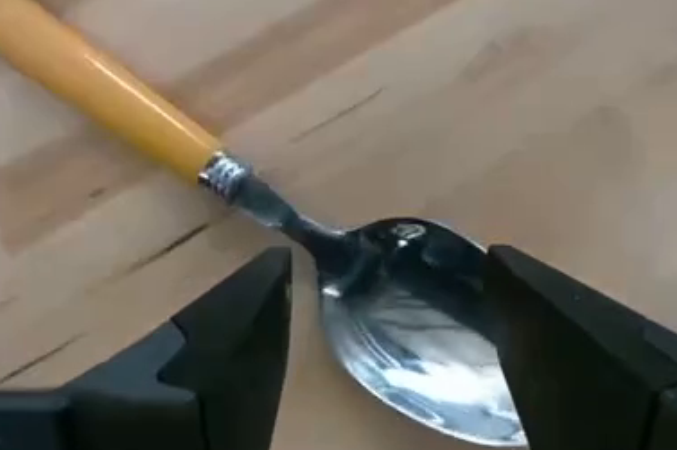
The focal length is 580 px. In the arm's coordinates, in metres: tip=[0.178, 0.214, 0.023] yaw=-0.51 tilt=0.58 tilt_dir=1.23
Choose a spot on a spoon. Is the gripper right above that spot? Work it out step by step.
Spoon: at (397, 266)
Spot straight below the gripper: (400, 280)
Error right in the image ≈ 0.000 m
Error up in the image ≈ 0.004 m
Image right, in the arm's axes = (cos(yaw), sin(yaw)) = (cos(-0.51), sin(-0.51)) = (0.873, -0.488)
Image up, in the arm's axes = (-sin(yaw), cos(yaw)) = (0.488, 0.873)
Move = error right · image right + error up · image up = 0.000 · (0.873, -0.488) + 0.004 · (0.488, 0.873) = (0.002, 0.003) m
New position = tip + move = (0.178, 0.214) + (0.002, 0.003) = (0.180, 0.217) m
Length of the move = √(0.002² + 0.003²) = 0.004 m
Lined up (within 0.02 m)? 0.004 < 0.02, so yes
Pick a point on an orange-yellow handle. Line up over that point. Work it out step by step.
Orange-yellow handle: at (2, 17)
Spot straight below the gripper: (400, 280)
Error right in the image ≈ -0.103 m
Error up in the image ≈ 0.070 m
Image right, in the arm's axes = (cos(yaw), sin(yaw)) = (cos(-0.51), sin(-0.51)) = (0.873, -0.488)
Image up, in the arm's axes = (-sin(yaw), cos(yaw)) = (0.488, 0.873)
Move = error right · image right + error up · image up = -0.103 · (0.873, -0.488) + 0.070 · (0.488, 0.873) = (-0.056, 0.111) m
New position = tip + move = (0.178, 0.214) + (-0.056, 0.111) = (0.122, 0.325) m
Length of the move = √((-0.056)² + 0.111²) = 0.124 m
Lined up to begin with (within 0.02 m)? 0.124 ≥ 0.02, so no
